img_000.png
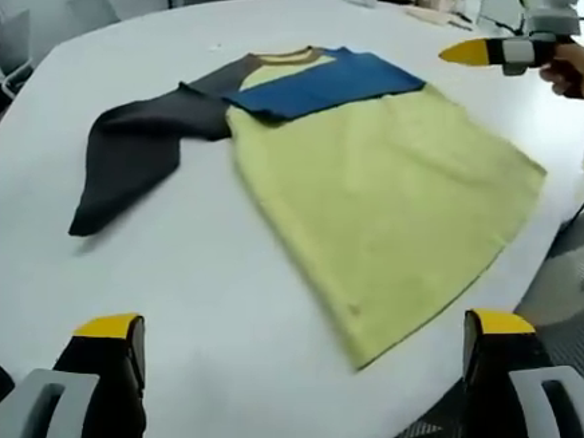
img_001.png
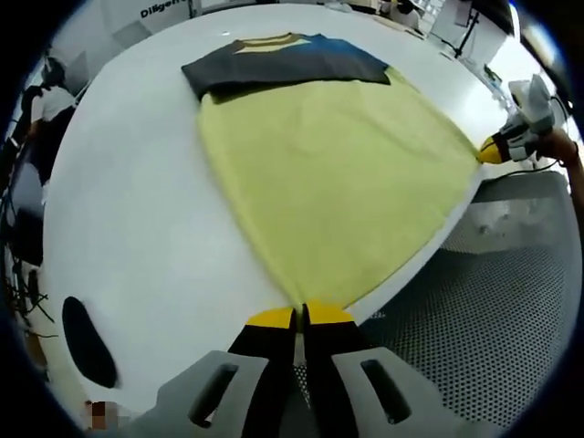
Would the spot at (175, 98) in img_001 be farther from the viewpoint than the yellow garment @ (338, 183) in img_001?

Yep

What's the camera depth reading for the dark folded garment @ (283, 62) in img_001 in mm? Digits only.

212

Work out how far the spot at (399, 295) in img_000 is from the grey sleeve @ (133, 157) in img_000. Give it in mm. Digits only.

266

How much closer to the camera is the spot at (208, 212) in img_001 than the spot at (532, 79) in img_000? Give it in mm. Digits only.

486

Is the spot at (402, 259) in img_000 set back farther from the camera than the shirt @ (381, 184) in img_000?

Nope

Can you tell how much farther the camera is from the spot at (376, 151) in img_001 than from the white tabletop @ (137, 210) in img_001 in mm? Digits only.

43

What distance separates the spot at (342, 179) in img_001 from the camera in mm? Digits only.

156

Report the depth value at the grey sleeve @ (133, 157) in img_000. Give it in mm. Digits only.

247

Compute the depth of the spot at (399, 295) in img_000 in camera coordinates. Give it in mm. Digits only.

182

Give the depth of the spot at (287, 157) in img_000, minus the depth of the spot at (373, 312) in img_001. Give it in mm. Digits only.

133

